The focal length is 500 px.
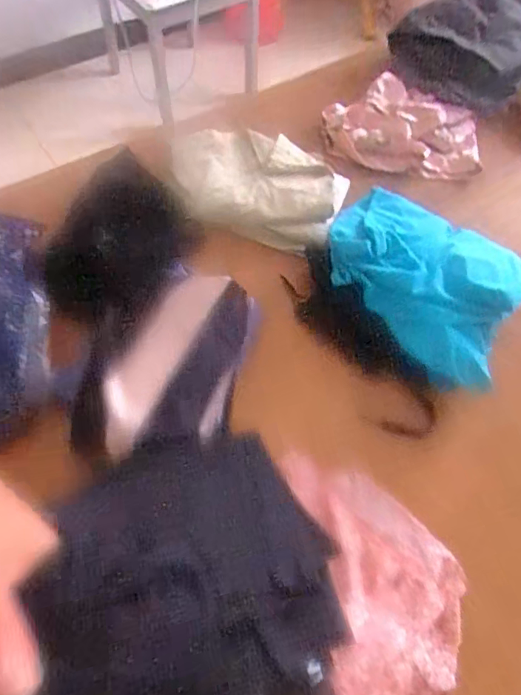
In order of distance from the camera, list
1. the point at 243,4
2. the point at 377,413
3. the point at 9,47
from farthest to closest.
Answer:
the point at 9,47 > the point at 243,4 > the point at 377,413

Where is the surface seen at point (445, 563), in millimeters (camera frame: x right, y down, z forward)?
(206, 240, 553)

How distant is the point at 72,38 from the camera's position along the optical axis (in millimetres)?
1885

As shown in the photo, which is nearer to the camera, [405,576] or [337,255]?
[405,576]

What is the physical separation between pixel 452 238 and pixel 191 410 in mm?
457

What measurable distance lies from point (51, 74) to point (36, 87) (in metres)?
0.115

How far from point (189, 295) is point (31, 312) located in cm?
19.4

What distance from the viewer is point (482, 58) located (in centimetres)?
93.3

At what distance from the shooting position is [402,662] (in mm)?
498

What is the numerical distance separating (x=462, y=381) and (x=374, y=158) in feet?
1.526

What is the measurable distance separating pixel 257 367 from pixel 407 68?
666 mm

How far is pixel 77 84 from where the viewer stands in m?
1.927

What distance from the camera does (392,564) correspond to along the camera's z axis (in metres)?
0.553

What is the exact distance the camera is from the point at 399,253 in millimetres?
695

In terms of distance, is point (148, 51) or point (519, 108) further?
point (148, 51)

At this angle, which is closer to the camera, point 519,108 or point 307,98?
point 519,108

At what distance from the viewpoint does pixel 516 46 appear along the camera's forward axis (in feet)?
3.024

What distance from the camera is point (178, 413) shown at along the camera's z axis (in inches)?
23.05

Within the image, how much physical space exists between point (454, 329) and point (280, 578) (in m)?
0.392

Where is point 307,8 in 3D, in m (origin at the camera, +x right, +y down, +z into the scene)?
(0.202, -1.455, 2.138)

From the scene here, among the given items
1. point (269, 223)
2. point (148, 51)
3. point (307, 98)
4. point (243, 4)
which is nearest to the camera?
point (269, 223)

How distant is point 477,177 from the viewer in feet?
2.876

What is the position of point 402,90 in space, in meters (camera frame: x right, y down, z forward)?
(0.266, -0.481, 0.934)
